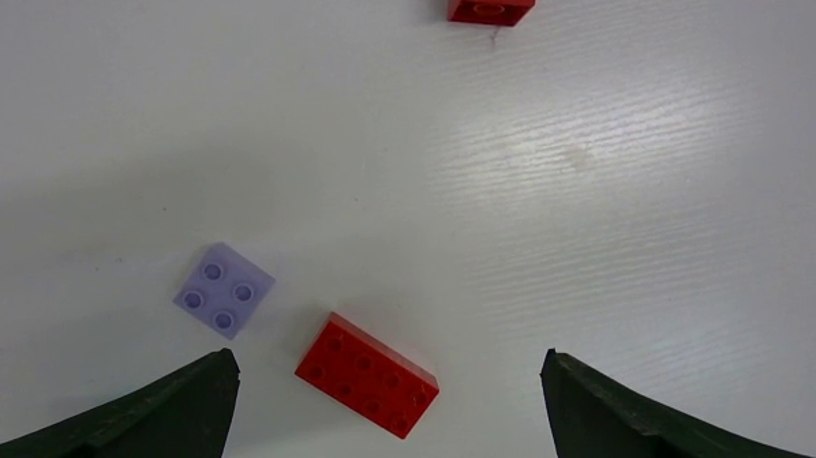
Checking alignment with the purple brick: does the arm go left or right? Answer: Left.
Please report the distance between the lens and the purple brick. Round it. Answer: Approx. 24 cm.
